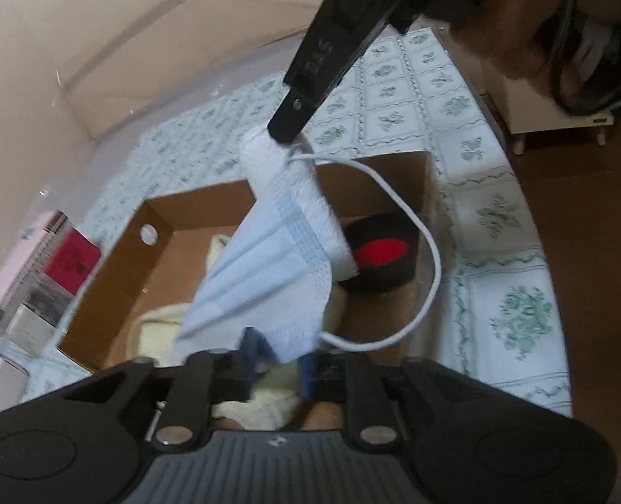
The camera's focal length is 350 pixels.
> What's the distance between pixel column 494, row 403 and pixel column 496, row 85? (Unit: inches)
They're about 45.0 inches apart.
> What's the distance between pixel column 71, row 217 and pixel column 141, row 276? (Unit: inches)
They're about 22.8 inches apart.
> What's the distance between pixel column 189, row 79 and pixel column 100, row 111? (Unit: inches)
They're about 20.7 inches apart.
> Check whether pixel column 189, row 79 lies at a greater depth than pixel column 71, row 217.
Yes
